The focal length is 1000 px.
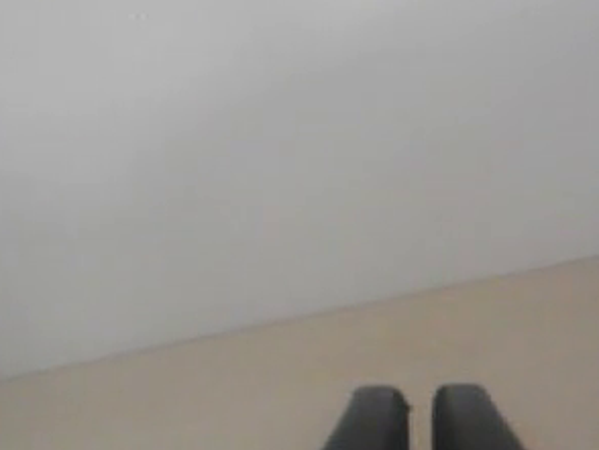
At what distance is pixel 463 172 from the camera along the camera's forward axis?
63.2cm

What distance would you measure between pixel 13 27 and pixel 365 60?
20.5 cm

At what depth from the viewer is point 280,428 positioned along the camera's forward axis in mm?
566

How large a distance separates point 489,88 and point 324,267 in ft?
0.531

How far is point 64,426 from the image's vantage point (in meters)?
0.636

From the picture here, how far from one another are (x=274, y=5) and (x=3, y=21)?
157 mm

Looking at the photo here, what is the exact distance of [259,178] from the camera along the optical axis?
0.643 metres

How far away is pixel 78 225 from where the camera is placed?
2.178 ft

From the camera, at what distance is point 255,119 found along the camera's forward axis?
2.054 feet

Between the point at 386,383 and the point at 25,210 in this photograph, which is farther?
the point at 25,210

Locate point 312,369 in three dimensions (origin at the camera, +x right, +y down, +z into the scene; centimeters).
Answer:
(0.8, 8.9, 61.8)

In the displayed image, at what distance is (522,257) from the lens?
2.150 ft

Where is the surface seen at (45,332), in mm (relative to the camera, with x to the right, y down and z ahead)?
(-167, 72, 699)

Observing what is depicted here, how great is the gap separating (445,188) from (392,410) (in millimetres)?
538

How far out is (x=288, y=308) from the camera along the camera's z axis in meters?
0.681

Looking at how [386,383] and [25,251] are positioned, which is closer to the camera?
[386,383]

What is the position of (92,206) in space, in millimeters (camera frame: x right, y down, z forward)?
(-129, -12, 658)

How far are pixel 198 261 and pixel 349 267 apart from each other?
9.9cm

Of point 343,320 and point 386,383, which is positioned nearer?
point 386,383

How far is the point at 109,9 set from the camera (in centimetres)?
60.4

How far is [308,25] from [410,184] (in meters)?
0.119
